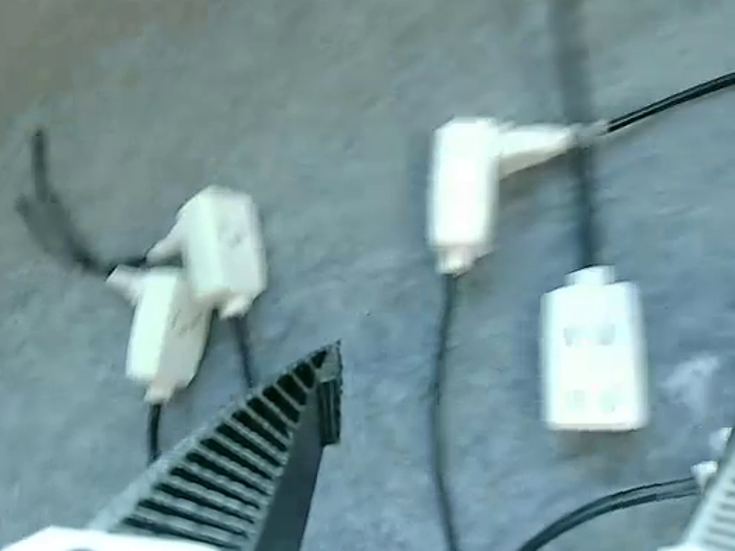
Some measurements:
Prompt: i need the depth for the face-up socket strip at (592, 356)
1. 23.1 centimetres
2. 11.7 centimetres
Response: 1. 23.1 centimetres

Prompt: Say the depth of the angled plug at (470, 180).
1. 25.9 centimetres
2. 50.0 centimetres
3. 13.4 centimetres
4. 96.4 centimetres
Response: 1. 25.9 centimetres

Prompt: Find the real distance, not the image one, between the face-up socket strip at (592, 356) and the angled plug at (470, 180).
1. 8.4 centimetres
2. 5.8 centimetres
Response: 1. 8.4 centimetres

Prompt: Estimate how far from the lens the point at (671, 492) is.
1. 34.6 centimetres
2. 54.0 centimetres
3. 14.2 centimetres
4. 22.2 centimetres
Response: 4. 22.2 centimetres

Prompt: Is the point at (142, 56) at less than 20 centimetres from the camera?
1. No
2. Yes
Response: 1. No

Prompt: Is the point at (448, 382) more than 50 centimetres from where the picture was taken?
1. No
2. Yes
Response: 1. No

